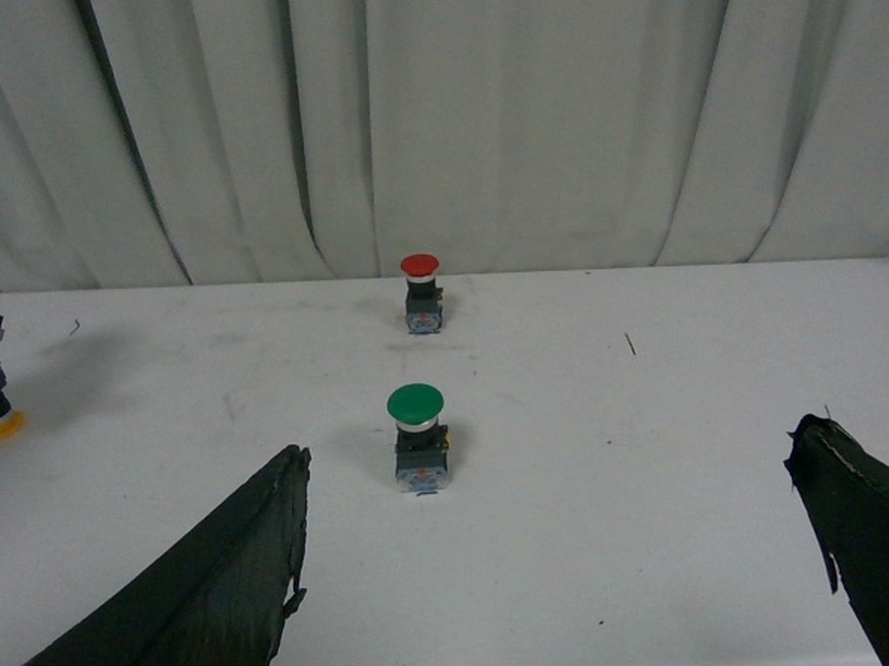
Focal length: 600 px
<question>Does the cap at x=413, y=404 lie closer than 20cm to the tips of the claw? (yes/no)</question>
<answer>No.</answer>
